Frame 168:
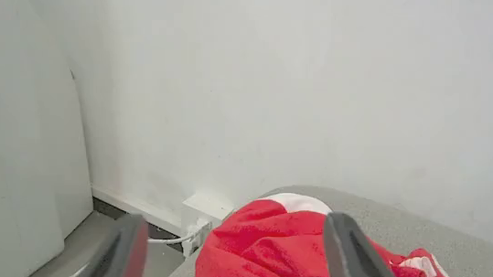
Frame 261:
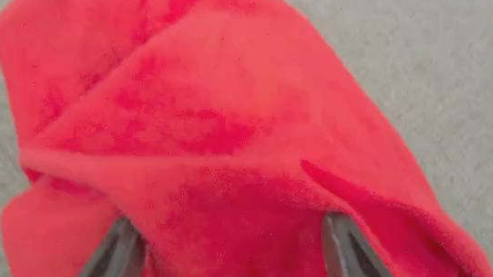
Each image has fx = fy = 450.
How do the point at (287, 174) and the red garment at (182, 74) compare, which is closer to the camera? point at (287, 174)
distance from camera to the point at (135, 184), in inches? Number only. 4.4
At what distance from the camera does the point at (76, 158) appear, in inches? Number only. 5.0
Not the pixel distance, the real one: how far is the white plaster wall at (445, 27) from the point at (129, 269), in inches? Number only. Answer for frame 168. 22.1
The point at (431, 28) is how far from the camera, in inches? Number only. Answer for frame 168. 22.3
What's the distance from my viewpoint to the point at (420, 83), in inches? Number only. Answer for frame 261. 10.0
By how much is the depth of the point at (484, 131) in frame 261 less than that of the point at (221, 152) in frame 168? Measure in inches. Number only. 22.2
